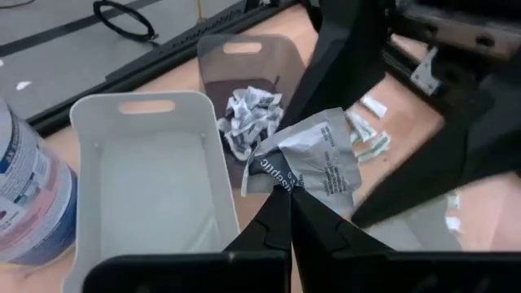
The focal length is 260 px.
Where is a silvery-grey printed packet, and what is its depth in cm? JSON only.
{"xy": [303, 158], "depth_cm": 10.6}
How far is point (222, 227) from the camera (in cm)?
29.2
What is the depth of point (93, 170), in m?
0.285
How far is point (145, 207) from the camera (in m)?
0.301
